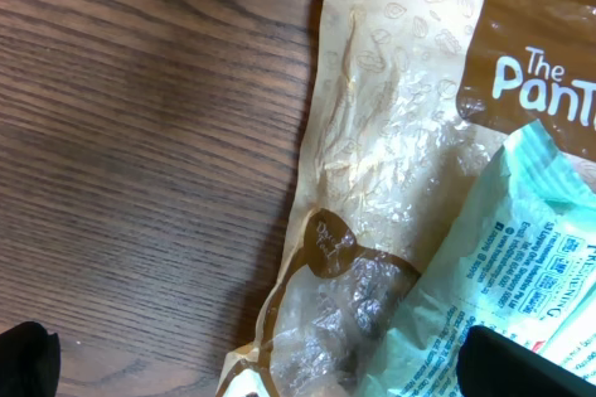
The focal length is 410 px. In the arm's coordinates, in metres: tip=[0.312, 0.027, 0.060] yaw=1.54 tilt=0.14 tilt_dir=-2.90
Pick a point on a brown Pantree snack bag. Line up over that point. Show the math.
Brown Pantree snack bag: pixel (463, 56)
Spot straight below the gripper: (251, 233)
Error right in the picture ~ 0.059 m
Error up in the picture ~ 0.066 m
Picture right, in the arm's axes = (cos(yaw), sin(yaw)) = (cos(1.54), sin(1.54)) = (0.031, 1.000)
Picture up, in the arm's axes = (-sin(yaw), cos(yaw)) = (-1.000, 0.031)
Move = error right * picture right + error up * picture up = 0.059 * (0.031, 1.000) + 0.066 * (-1.000, 0.031) = (-0.064, 0.061) m
New position = tip + move = (0.312, 0.027) + (-0.064, 0.061) = (0.248, 0.088) m
Length of the move = sqrt((-0.064)**2 + 0.061**2) = 0.088 m
Lined up already (within 0.02 m)? 0.088 >= 0.02, so no
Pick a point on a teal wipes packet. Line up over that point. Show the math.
Teal wipes packet: pixel (532, 275)
Spot straight below the gripper: (251, 233)
Error right in the picture ~ 0.068 m
Error up in the picture ~ 0.017 m (measured parallel to the ground, though from here the point appears below the landing spot)
Picture right, in the arm's axes = (cos(yaw), sin(yaw)) = (cos(1.54), sin(1.54)) = (0.031, 1.000)
Picture up, in the arm's axes = (-sin(yaw), cos(yaw)) = (-1.000, 0.031)
Move = error right * picture right + error up * picture up = 0.068 * (0.031, 1.000) + 0.017 * (-1.000, 0.031) = (-0.015, 0.069) m
New position = tip + move = (0.312, 0.027) + (-0.015, 0.069) = (0.297, 0.096) m
Length of the move = sqrt((-0.015)**2 + 0.069**2) = 0.071 m
Lined up already (within 0.02 m)? 0.071 >= 0.02, so no
